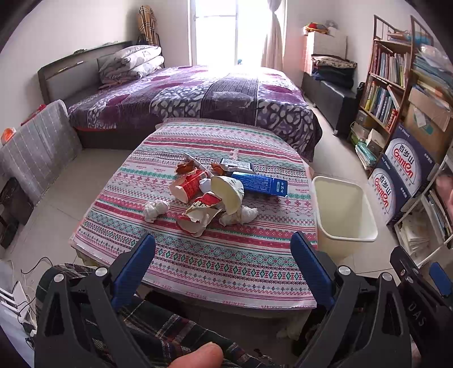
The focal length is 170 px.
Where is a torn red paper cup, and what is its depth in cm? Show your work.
Pixel: (228, 188)
Edge pixels: (219, 176), (240, 206)
Span in pixels = sqrt((240 - 219)^2 + (206 - 176)^2) = 37 px
Physical span ≈ 7.2 cm
Depth = focal length * physical span / span in pixels = 170 * 7.2 / 37 = 33.1 cm
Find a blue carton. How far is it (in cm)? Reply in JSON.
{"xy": [255, 183], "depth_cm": 42.1}
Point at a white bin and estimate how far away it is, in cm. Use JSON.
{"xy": [346, 224], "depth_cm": 51.1}
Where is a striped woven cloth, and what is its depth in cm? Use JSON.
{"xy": [246, 265], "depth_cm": 31.5}
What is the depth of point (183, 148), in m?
0.577
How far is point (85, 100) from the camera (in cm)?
106.4
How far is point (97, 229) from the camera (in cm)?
35.2
